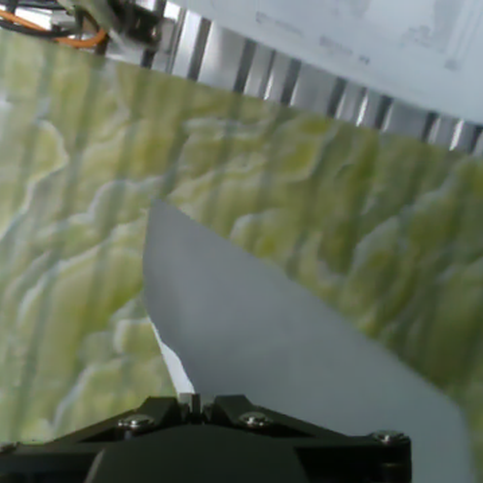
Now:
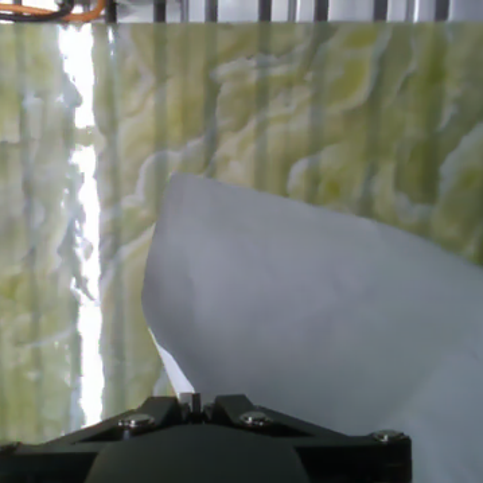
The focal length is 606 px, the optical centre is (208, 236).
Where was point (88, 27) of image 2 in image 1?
[76, 53]
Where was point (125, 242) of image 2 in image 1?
[65, 257]
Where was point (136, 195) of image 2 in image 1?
[87, 215]
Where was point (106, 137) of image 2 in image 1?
[70, 156]
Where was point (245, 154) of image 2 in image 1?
[198, 199]
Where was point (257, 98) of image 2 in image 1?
[219, 154]
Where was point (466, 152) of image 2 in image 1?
[379, 237]
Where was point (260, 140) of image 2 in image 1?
[214, 190]
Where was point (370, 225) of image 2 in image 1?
[294, 282]
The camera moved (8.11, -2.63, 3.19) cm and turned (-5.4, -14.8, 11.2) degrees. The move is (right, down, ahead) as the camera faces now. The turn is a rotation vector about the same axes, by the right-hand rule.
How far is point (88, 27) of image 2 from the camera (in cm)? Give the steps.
In image 1: (76, 53)
Lens distortion: small
Without the rotation = (76, 53) rotated by (5.4, 14.8, -11.2) degrees = (194, 10)
Disparity in x = 194 - 88 = 106 px
Pixels from centre = 194 - 208 = -14 px
Depth = (focal length · move right - pixels from centre · move ahead) / disparity = (606 · 8.11 - (-14) · 3.19) / 106 = (4914.66 - (-44.66)) / 106 = 4959.32 / 106 = 46.8 cm
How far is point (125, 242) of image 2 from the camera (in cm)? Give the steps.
In image 1: (65, 257)
Lens distortion: small
Without the rotation = (65, 257) rotated by (5.4, 14.8, -11.2) degrees = (224, 212)
Disparity in x = 224 - 125 = 99 px
Pixels from centre = 224 - 208 = 16 px
Depth = (focal length · move right - pixels from centre · move ahead) / disparity = (606 · 8.11 - 16 · 3.19) / 99 = (4914.66 - 51.04) / 99 = 4863.62 / 99 = 49.1 cm
